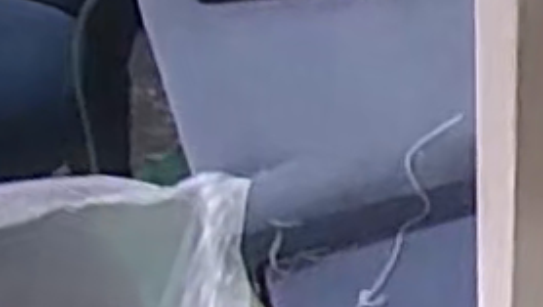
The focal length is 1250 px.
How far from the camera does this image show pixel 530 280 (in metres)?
0.63

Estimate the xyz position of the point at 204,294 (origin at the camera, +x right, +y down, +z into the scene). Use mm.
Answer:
(-56, 118, 1073)

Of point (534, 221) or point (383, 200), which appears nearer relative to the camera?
point (534, 221)

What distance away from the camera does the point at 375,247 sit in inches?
43.04

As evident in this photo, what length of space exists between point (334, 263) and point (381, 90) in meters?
0.18

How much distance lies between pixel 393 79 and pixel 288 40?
16.0 centimetres

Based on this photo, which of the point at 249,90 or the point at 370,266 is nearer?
the point at 370,266

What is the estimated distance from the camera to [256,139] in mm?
1162

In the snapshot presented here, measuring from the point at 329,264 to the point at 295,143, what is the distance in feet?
0.39

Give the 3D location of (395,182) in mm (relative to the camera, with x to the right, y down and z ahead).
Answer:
(110, 26, 1108)

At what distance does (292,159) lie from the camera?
1130 mm

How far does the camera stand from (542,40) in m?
0.55

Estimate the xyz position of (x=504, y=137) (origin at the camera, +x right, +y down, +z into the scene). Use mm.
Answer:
(108, -7, 573)

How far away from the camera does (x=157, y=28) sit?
4.634 ft

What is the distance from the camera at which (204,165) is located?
3.931 ft

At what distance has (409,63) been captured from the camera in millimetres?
1200

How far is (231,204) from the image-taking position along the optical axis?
112.2cm

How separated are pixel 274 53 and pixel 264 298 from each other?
1.010ft

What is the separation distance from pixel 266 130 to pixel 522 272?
572 millimetres

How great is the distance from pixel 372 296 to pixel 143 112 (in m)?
1.08

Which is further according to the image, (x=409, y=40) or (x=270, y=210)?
(x=409, y=40)

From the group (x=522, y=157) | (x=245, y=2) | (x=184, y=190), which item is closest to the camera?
(x=522, y=157)

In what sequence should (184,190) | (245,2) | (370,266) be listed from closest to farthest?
(370,266) < (184,190) < (245,2)
